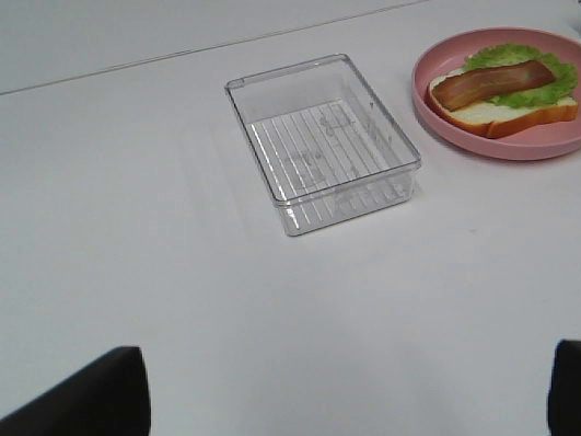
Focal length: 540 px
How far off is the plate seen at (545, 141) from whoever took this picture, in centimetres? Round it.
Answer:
Somewhere near 54 centimetres.
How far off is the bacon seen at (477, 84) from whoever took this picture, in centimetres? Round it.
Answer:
Somewhere near 56 centimetres.
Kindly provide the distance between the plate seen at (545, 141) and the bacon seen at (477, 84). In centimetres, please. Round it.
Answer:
Close to 9 centimetres.
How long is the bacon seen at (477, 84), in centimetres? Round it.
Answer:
Around 12 centimetres long.
